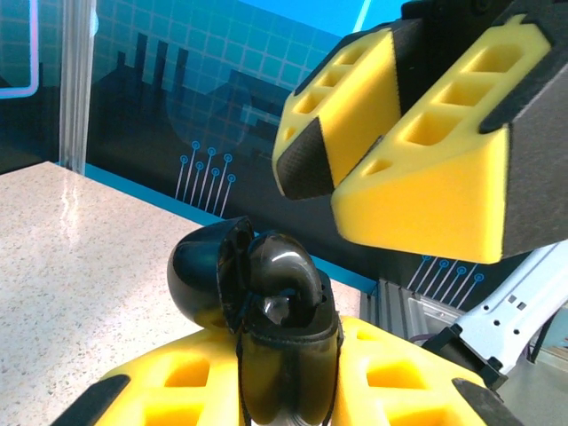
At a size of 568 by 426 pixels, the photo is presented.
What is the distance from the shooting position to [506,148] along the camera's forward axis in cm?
6.8

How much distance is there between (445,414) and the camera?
0.055m

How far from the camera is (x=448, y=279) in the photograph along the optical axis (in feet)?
2.282

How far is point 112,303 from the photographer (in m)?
0.462

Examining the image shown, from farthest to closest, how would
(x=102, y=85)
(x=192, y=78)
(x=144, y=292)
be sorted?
1. (x=102, y=85)
2. (x=192, y=78)
3. (x=144, y=292)

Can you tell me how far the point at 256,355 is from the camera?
66mm

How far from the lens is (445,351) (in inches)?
14.53

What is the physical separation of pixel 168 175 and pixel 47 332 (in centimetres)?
42.3

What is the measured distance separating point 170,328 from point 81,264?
174 millimetres

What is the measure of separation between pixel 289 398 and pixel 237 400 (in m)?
0.013

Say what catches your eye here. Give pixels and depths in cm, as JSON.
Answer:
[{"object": "black earbud", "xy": [282, 271], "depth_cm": 7.7}]

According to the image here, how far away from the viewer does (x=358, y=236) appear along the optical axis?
3.44 inches

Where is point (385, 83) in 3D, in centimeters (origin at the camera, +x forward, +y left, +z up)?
(11.9, -3.5, 4.5)

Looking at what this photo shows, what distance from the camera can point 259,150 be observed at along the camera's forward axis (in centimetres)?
68.8

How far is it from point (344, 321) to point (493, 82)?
6.4 cm

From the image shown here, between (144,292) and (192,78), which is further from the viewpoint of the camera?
(192,78)

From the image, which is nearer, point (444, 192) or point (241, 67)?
point (444, 192)

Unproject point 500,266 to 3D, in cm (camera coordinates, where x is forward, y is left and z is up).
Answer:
(66.3, -42.0, -10.5)
